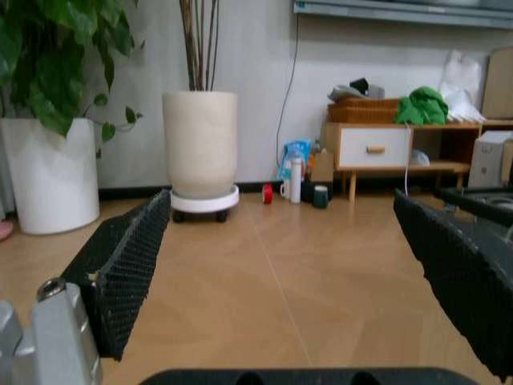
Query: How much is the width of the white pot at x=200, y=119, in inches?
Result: about 14.0 in
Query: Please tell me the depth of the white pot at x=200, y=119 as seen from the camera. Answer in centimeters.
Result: about 123.9 cm
